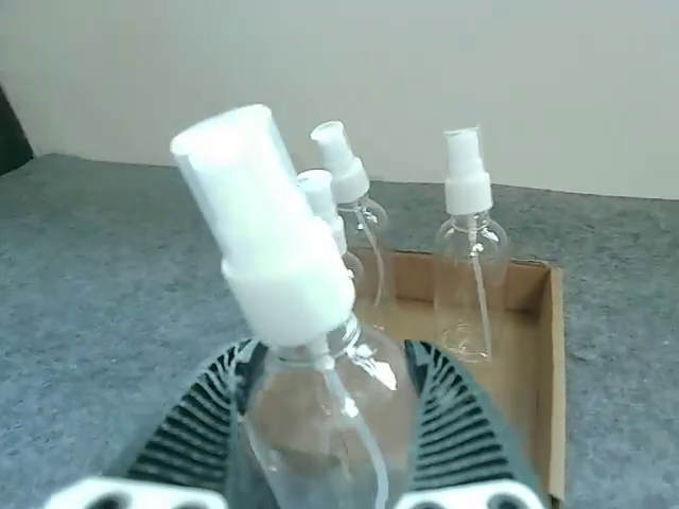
Input: If I drew a straight line from point x=506, y=299 to point x=52, y=365, how long would it be? (in centimetres) Reply in plain English.
Output: The distance of point x=506, y=299 from point x=52, y=365 is about 32.4 centimeters.
Input: If I drew a straight line from point x=170, y=66 to point x=594, y=233, how long would it be? (in centimetres) Reply in plain English.
Output: The distance of point x=170, y=66 from point x=594, y=233 is about 46.2 centimeters.
Input: If I drew a straight line from point x=596, y=48 to point x=331, y=320, how long would it be? (in centimetres) Reply in plain English.
Output: The distance of point x=596, y=48 from point x=331, y=320 is about 38.3 centimeters.
